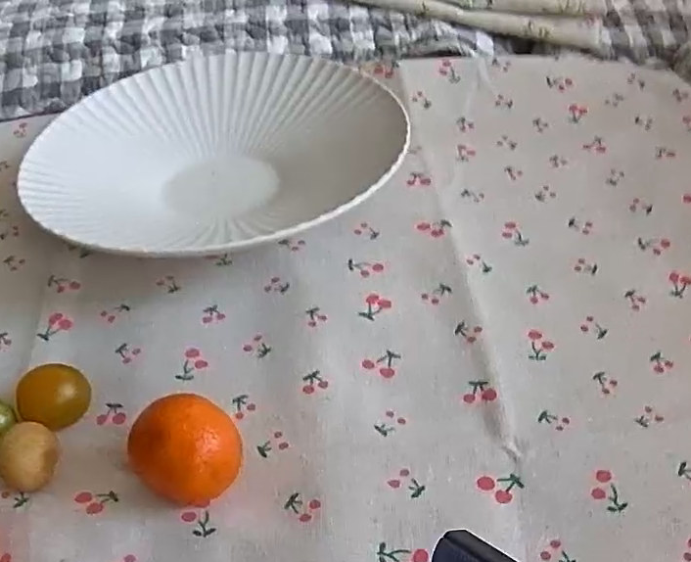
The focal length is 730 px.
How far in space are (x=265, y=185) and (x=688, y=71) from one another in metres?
0.323

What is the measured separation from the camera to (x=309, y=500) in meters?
0.258

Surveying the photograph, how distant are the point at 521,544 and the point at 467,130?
0.927 ft

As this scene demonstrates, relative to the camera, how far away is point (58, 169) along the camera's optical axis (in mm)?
388

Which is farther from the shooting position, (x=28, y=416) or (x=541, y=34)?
(x=541, y=34)

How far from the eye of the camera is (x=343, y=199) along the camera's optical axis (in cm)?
35.4

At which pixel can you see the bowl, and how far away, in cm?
(215,163), 43.3 cm

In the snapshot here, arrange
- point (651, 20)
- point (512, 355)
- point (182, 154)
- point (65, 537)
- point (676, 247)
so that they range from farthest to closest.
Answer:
1. point (651, 20)
2. point (182, 154)
3. point (676, 247)
4. point (512, 355)
5. point (65, 537)

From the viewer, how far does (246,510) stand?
0.256m

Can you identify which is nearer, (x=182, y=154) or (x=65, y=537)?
(x=65, y=537)

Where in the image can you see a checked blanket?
[39,11]

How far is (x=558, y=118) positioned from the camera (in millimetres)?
454

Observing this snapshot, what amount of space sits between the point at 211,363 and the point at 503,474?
5.29 inches

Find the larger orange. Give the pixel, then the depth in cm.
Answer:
[186, 448], 24.2 cm

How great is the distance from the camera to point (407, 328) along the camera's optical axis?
328 mm

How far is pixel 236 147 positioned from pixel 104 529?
0.259m

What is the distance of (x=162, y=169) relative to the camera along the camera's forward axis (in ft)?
1.390

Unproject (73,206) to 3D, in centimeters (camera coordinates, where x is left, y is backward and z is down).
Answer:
(14.1, -36.4, -4.1)

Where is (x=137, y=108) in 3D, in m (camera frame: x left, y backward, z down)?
(0.128, -0.443, -0.112)

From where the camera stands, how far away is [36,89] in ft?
1.637
